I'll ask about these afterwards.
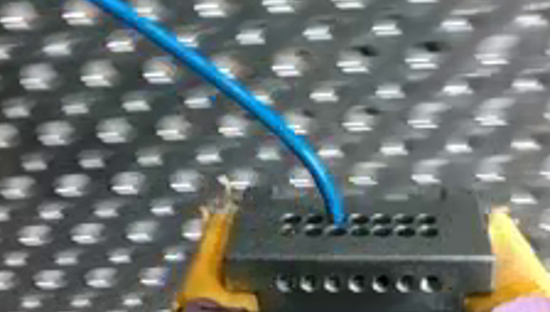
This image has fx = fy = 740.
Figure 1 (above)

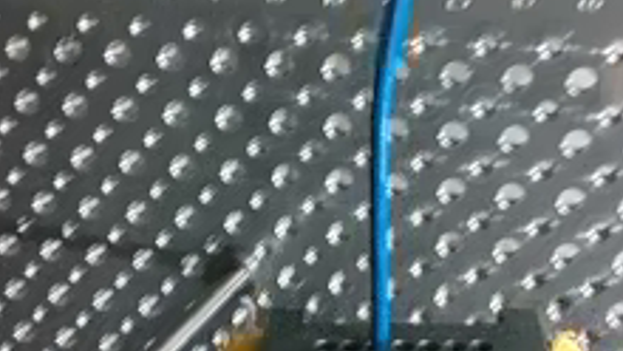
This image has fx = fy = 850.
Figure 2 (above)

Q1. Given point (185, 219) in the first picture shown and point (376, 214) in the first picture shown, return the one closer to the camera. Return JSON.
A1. {"estimate": "point (376, 214) in the first picture shown"}

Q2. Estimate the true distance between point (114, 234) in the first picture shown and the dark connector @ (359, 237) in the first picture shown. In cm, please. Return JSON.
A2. {"estimate_cm": 16.7}

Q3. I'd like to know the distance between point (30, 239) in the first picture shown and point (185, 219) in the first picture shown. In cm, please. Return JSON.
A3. {"estimate_cm": 5.9}

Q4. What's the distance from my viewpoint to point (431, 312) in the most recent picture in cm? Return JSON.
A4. {"estimate_cm": 30.5}

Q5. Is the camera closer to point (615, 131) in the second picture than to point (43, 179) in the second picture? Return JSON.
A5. {"estimate": true}

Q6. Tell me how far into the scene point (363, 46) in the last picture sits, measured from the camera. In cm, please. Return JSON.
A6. {"estimate_cm": 28.3}

